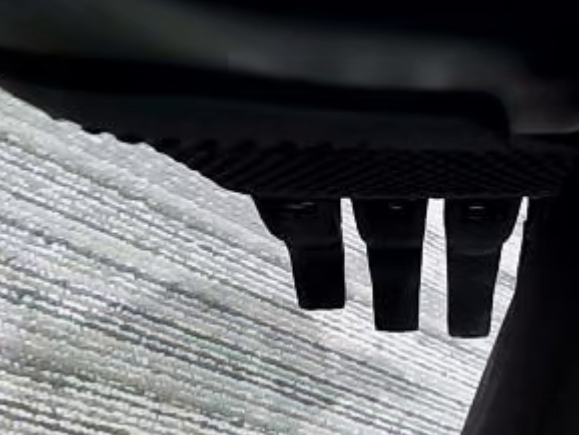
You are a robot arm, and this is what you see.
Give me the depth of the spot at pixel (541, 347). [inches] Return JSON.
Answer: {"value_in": 2.1}
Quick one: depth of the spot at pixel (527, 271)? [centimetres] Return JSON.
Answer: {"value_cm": 6.0}
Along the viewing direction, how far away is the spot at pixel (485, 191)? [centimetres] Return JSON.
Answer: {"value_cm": 7.2}
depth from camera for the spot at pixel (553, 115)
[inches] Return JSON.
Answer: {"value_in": 2.2}
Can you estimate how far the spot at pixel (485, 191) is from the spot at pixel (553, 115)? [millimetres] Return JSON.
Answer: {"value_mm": 17}
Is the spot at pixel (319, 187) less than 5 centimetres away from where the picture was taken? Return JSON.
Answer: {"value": false}
